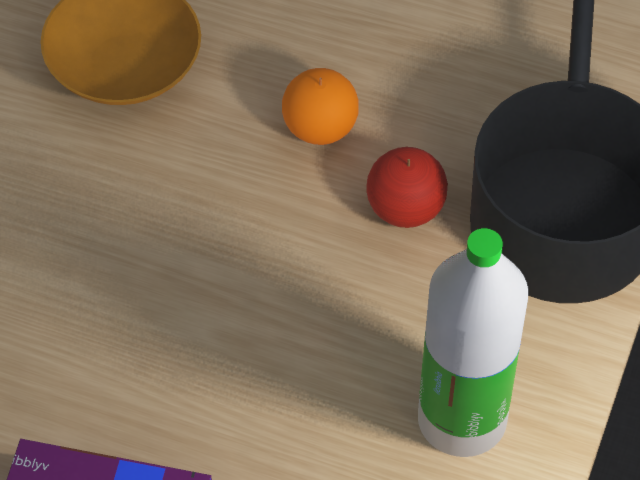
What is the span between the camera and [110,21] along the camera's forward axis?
2.319 meters

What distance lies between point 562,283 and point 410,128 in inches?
10.52

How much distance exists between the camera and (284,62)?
2.301 metres

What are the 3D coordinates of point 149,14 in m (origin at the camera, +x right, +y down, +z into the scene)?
(-0.188, -0.249, 2.318)

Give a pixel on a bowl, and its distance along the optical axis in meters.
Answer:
[120,47], 2.306 meters

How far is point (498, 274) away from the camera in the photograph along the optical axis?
1.818m

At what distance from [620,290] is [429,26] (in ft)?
1.284

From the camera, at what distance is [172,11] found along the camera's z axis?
7.565 feet

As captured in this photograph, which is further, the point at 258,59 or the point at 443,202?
the point at 258,59

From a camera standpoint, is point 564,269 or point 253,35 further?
point 253,35

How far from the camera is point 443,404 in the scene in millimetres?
1963

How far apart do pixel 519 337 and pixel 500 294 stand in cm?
8.0

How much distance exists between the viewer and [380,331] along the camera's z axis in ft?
6.930

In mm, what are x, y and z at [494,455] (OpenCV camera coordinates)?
(169, 209, 2036)

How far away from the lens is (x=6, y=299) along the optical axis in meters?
2.131

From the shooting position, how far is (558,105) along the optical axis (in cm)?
217.2

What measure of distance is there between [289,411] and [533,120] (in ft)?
1.330

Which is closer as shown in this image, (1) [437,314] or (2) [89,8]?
(1) [437,314]
